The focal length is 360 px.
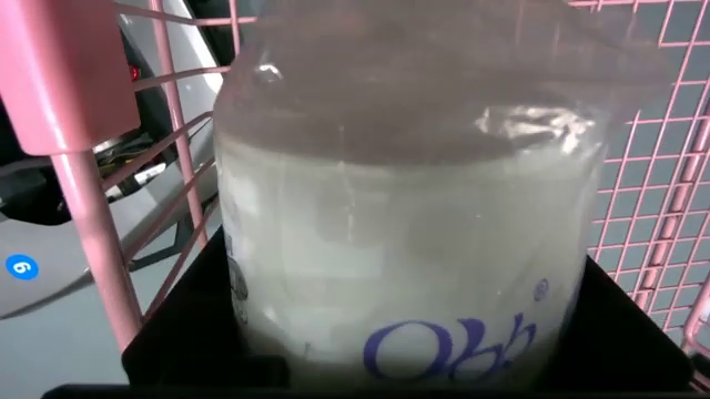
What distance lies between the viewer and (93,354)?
72.0 cm

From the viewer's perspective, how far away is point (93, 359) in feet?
2.380

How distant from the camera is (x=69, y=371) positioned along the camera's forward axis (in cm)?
73.4

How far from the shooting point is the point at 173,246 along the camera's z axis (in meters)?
0.667

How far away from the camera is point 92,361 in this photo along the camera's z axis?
72.8 cm

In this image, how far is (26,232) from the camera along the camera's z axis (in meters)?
0.577

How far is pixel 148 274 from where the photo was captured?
69.7 cm
